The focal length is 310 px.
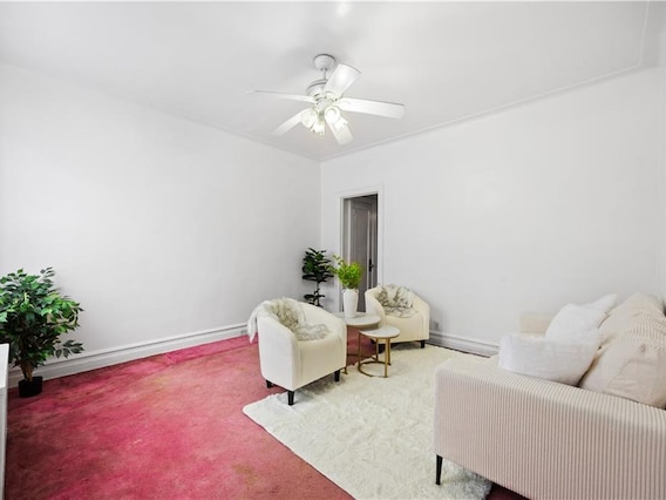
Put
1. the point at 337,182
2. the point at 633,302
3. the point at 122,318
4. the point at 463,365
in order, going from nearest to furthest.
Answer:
the point at 463,365, the point at 633,302, the point at 122,318, the point at 337,182

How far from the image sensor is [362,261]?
5842 millimetres

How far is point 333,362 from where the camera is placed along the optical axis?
2.74 metres

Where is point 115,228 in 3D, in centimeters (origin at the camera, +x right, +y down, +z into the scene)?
(-234, -23, 329)

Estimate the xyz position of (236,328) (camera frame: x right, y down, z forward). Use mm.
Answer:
(-1362, 1091, 4335)

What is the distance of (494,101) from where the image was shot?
135 inches

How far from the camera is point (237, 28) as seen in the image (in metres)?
2.26

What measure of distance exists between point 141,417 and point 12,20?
302 cm

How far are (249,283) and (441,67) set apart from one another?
350cm

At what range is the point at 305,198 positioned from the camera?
5340 mm

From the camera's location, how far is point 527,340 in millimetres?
1501

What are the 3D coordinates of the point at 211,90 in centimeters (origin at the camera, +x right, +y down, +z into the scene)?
(-125, -163, 318)

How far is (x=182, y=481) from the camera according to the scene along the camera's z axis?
165 centimetres

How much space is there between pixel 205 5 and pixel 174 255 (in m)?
2.64

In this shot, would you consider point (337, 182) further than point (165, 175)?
Yes

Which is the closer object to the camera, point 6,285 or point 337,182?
point 6,285

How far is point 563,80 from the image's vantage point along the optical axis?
3031mm

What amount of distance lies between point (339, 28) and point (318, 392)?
2837 mm

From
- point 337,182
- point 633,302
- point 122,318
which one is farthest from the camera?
point 337,182

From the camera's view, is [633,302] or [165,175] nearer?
[633,302]

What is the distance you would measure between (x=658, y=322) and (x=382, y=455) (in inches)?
64.9

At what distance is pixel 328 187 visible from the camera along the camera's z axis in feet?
18.0

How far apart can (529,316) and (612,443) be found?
221cm
